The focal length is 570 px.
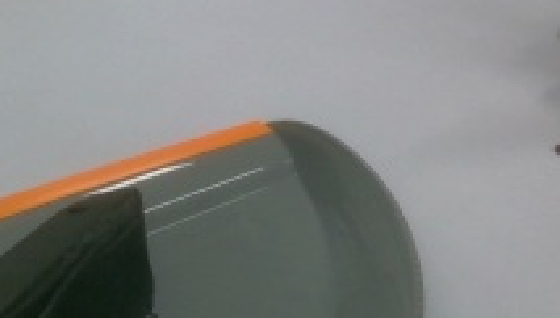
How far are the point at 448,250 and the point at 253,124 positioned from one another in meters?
0.101

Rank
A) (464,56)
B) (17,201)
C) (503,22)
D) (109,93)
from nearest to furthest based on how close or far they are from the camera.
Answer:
(17,201)
(109,93)
(464,56)
(503,22)

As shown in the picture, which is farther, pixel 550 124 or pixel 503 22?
pixel 503 22

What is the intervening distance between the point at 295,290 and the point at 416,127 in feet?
0.376

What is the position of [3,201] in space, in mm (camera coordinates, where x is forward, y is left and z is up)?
(213, 97, -15)

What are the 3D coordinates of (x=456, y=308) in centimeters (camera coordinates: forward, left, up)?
(19.1, -6.1, -5.2)

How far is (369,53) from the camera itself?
32.0 centimetres

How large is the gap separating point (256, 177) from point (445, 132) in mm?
98

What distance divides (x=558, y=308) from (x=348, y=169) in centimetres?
9.1

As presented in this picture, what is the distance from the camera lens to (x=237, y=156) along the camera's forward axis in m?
0.238

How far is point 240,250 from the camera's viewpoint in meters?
0.204

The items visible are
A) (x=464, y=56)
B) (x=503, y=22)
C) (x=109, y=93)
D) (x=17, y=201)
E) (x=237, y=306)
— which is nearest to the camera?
(x=237, y=306)

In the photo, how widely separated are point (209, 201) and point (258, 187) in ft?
0.067

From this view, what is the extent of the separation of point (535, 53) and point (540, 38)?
0.97 inches

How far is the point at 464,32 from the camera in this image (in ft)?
1.143

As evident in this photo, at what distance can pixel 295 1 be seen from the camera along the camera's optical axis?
362mm

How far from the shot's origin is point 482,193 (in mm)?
237

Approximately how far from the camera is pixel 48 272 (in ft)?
0.235

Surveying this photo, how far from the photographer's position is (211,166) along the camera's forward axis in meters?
0.233

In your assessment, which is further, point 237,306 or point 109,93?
point 109,93

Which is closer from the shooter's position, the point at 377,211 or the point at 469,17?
the point at 377,211

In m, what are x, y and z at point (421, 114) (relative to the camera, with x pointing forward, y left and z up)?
(0.278, -0.071, 0.022)

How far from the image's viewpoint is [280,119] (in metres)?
0.266
